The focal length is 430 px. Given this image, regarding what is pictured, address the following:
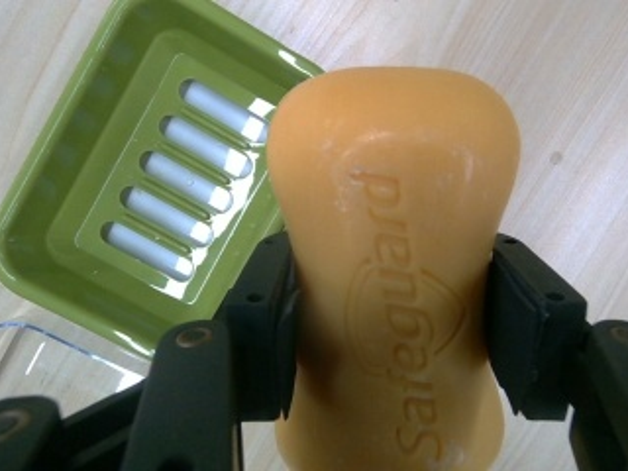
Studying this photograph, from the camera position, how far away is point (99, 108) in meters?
0.170

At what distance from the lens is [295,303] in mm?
83

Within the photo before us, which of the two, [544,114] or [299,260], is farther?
[544,114]

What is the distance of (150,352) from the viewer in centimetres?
16.4

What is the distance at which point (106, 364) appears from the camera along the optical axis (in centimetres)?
20.1

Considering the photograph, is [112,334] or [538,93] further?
[538,93]

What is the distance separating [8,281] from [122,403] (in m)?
0.122

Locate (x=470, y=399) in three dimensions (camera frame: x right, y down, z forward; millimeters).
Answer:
(31, 32, 81)

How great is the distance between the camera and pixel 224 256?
0.192 metres

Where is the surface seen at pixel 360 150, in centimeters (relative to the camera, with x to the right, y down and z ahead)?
(0.8, -1.5, 7.2)

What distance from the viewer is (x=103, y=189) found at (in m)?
0.184

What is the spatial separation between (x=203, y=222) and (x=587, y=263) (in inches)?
7.40

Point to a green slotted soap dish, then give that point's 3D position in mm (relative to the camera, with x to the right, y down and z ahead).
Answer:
[77, 218], at (-97, -7, 183)

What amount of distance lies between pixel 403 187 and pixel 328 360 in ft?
0.117

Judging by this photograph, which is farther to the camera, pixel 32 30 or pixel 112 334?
pixel 32 30

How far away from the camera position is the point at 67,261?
7.14 inches

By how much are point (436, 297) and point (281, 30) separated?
0.525 ft

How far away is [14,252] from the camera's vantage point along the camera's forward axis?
0.165 m
